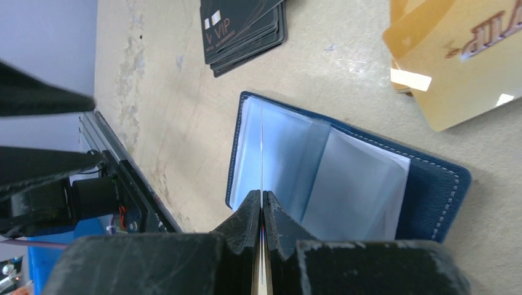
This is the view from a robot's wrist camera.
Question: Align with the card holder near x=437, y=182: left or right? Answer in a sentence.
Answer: The side of the gripper that the card holder is on is the right.

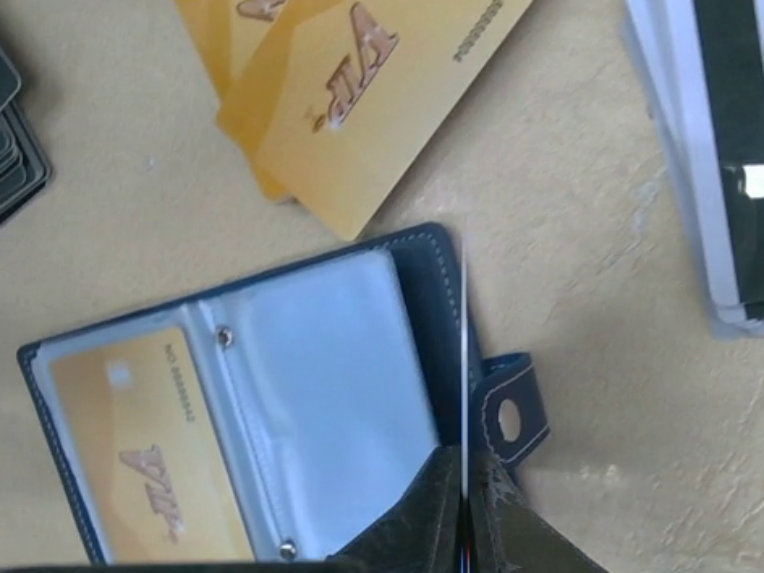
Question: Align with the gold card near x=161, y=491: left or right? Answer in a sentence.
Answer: The side of the gripper that the gold card near x=161, y=491 is on is the left.

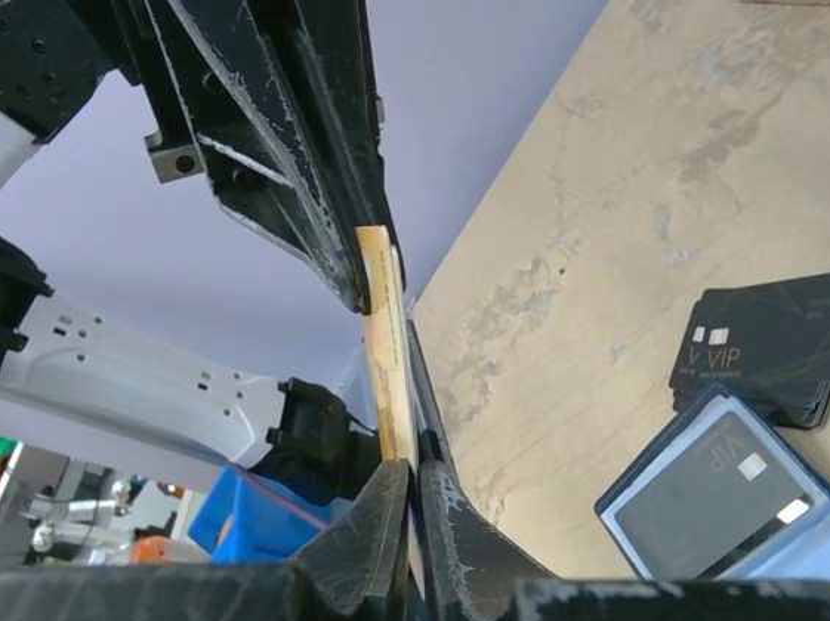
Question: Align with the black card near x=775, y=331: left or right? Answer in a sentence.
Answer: The side of the gripper that the black card near x=775, y=331 is on is the right.

